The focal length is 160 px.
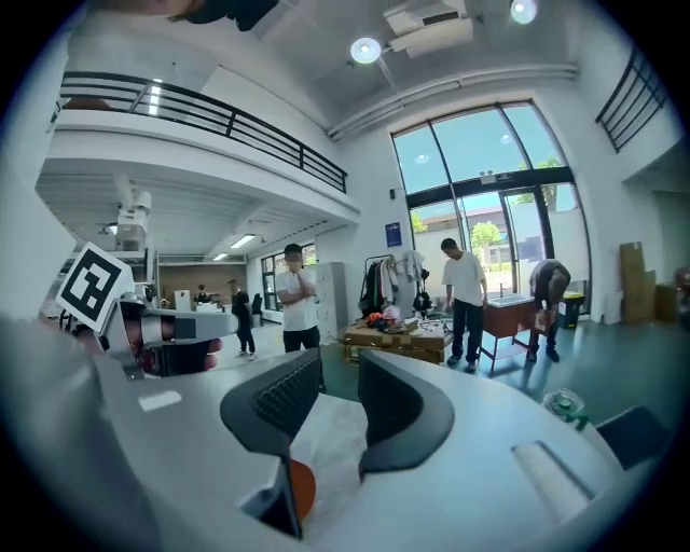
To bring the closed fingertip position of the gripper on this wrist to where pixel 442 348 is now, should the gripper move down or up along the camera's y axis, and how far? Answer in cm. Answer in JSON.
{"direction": "down", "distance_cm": 75.9}

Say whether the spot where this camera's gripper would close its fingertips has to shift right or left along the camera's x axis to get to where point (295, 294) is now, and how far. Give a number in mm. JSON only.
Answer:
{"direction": "left", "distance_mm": 411}

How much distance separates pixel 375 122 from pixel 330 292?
3988 millimetres

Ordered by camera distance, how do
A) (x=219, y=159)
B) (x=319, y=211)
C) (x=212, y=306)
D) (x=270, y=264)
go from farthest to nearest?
(x=270, y=264) > (x=212, y=306) > (x=319, y=211) > (x=219, y=159)

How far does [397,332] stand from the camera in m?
1.78

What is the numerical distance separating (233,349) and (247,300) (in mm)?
1320

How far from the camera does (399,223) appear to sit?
2.85m

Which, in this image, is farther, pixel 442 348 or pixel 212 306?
pixel 212 306

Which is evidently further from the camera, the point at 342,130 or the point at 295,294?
the point at 342,130

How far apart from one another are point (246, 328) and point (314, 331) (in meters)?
2.08

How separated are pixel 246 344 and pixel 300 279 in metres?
2.48

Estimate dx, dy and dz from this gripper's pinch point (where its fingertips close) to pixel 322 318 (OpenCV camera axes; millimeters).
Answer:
(-410, 947, 3277)

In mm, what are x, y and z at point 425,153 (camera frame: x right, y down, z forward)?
(1649, -2352, 2629)

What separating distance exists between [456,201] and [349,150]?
8.592ft

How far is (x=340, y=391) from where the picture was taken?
1487mm

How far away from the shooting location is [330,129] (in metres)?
3.08

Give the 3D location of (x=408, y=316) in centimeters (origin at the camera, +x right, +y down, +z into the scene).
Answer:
(111.4, 76.2, 261.2)

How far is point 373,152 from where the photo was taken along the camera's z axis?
3.05 m

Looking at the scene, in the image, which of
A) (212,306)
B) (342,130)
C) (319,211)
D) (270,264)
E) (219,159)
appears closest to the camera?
(219,159)

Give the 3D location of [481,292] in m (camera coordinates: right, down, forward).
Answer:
(1.514, 0.230, 1.459)

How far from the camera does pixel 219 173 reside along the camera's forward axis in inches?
48.22

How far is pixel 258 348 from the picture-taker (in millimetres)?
3074

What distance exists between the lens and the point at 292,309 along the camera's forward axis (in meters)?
1.43

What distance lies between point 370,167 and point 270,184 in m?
2.34

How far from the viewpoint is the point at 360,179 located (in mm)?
3237

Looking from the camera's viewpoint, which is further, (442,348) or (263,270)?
(263,270)

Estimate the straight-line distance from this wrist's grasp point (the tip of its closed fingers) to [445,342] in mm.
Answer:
1921
